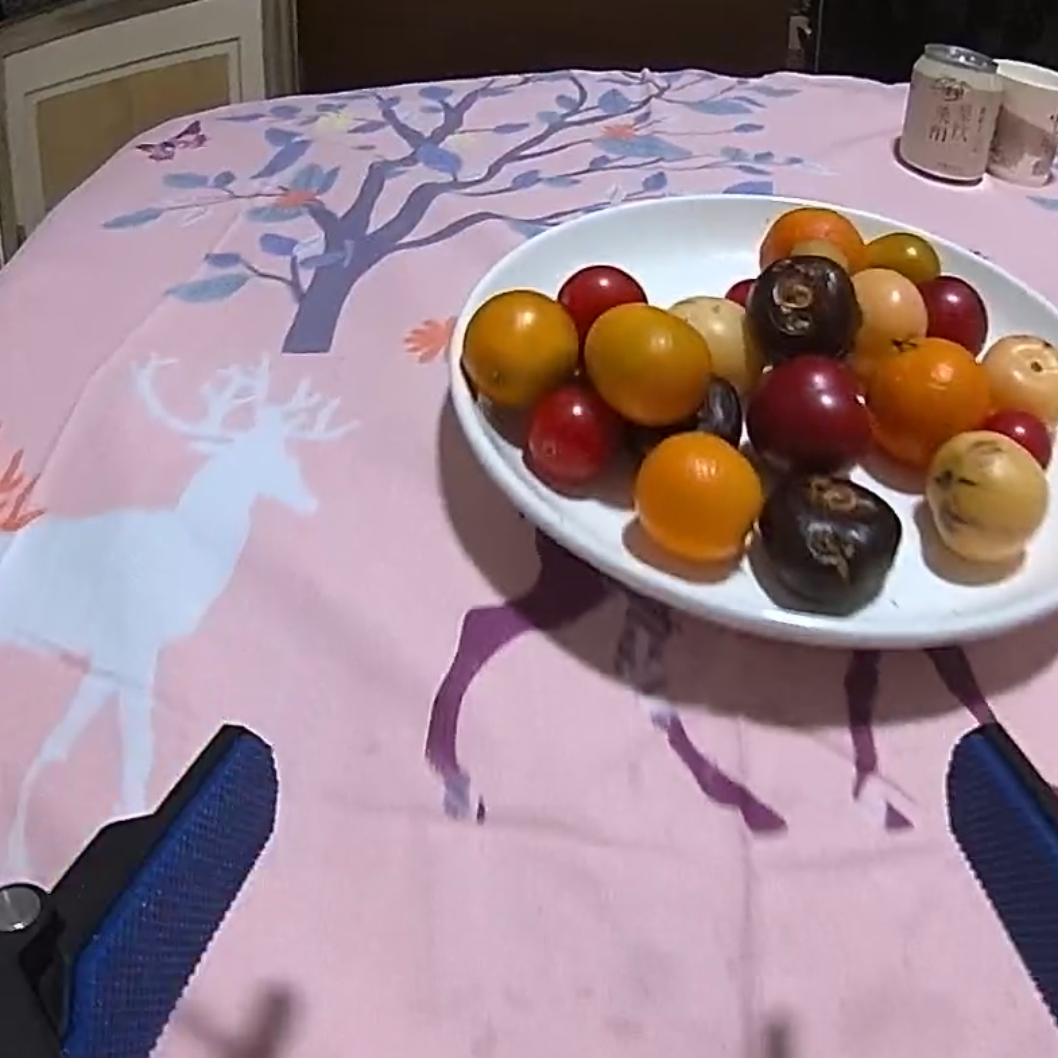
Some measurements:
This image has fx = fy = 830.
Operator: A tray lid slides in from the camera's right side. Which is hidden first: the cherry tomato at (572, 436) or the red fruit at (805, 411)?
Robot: the red fruit
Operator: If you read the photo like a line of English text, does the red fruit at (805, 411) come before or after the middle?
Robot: after
